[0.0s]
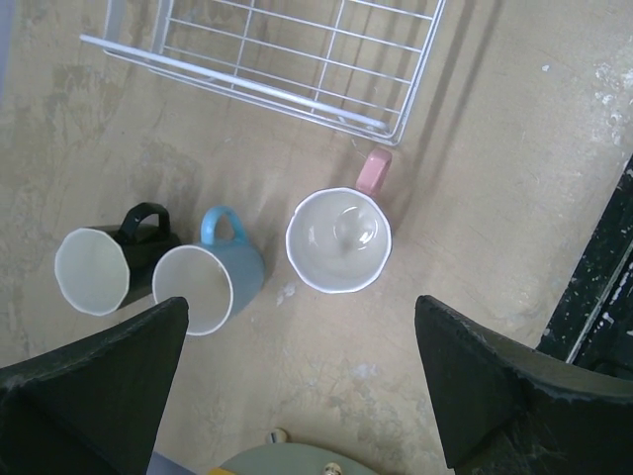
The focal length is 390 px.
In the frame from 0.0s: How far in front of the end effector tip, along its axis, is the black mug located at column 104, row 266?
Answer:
144 millimetres
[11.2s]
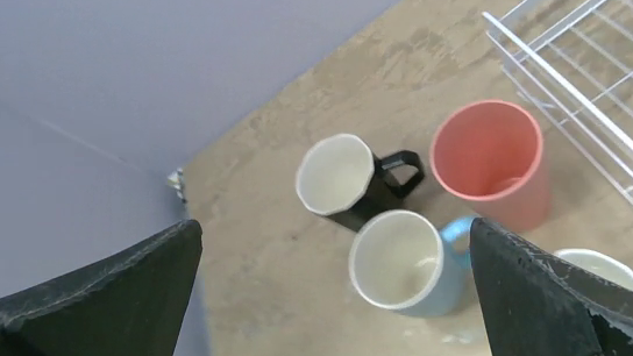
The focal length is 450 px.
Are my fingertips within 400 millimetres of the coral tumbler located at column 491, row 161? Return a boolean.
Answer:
true
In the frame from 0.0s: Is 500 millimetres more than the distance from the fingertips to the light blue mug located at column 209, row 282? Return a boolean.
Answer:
true
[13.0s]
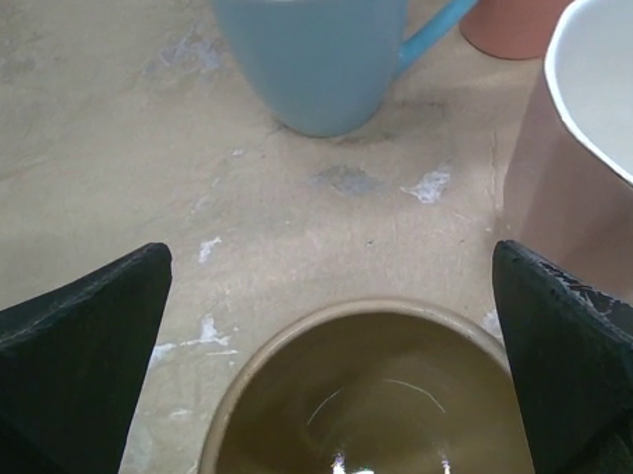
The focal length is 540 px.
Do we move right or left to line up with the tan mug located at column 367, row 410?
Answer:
right
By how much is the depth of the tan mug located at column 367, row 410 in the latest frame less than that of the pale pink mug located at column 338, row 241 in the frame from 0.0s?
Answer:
218 millimetres
